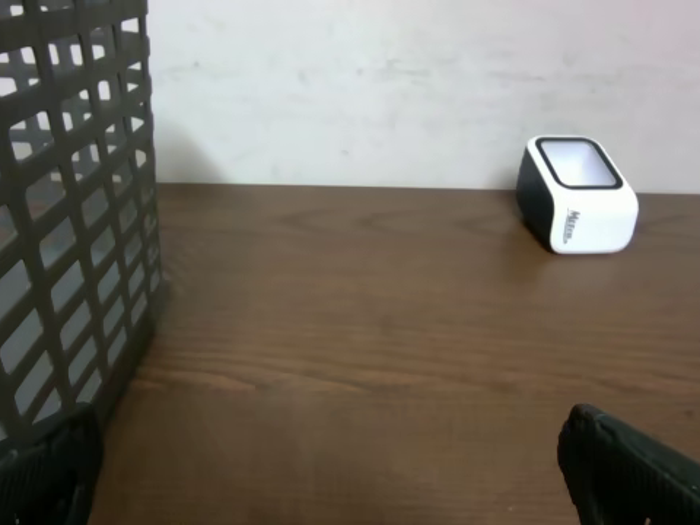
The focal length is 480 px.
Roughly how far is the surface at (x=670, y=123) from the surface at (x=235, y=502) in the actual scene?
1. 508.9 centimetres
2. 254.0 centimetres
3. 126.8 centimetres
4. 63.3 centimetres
4
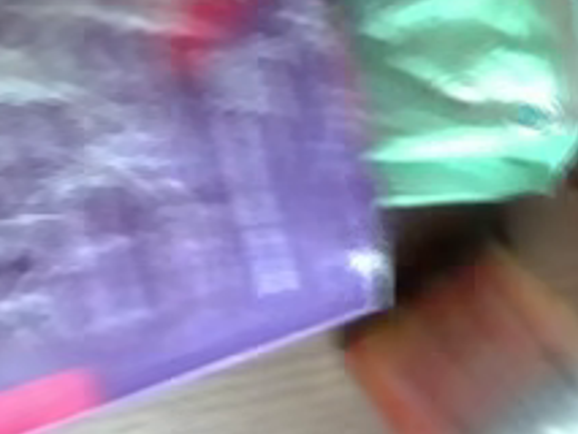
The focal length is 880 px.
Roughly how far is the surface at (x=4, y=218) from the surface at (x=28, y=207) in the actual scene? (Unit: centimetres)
0.4 centimetres.
